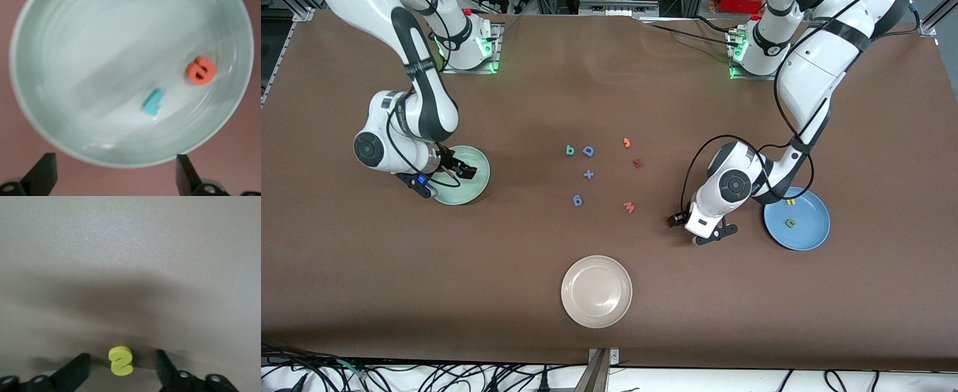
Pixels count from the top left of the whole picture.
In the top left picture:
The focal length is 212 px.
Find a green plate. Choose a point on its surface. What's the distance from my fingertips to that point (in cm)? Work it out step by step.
Where the fingertips would meet: pixel (118, 159), depth: about 16.4 cm
Green plate: pixel (55, 27), depth: about 17.1 cm
Forward = object depth - fingertip depth = 17.1 - 16.4 = 0.7 cm
Right of the fingertips: about -5.2 cm
Down from the fingertips: about -10.5 cm
Distance = sqrt(forward^2 + right^2 + down^2) = sqrt(0.7^2 + (-5.2)^2 + (-10.5)^2) = 11.7 cm
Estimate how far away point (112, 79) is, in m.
0.20
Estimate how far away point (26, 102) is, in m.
0.18
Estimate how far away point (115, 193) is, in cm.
28.3
